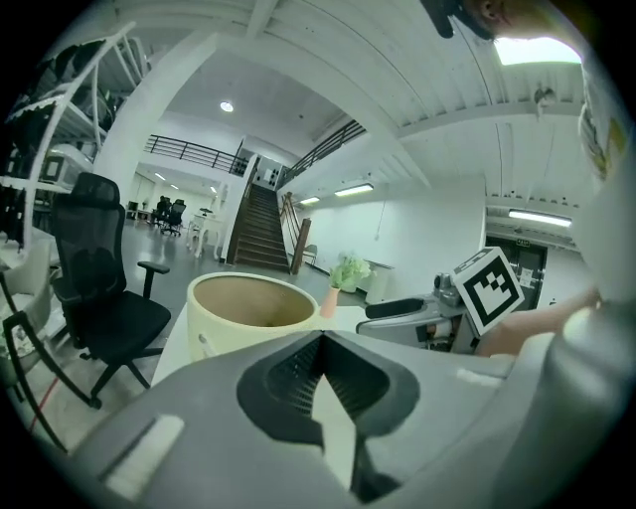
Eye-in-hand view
Q: Which is closer to the camera if you compare the container at (x=254, y=309) and pixel (x=346, y=241)? Answer in a sentence.
A: When the container at (x=254, y=309) and pixel (x=346, y=241) are compared by distance to the camera, the closer is the container at (x=254, y=309).
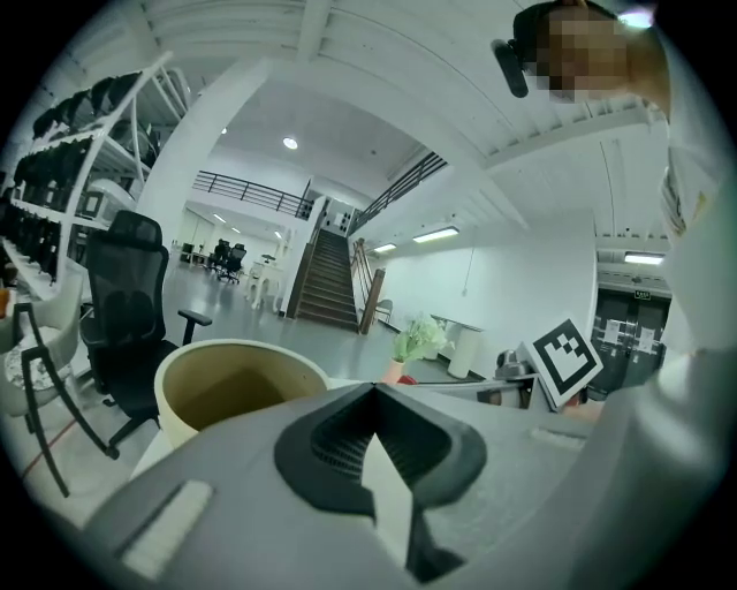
Q: Which is closer to the camera if you compare pixel (x=237, y=190) and pixel (x=367, y=395)? Answer in a sentence.
A: When pixel (x=237, y=190) and pixel (x=367, y=395) are compared by distance to the camera, the closer is pixel (x=367, y=395).
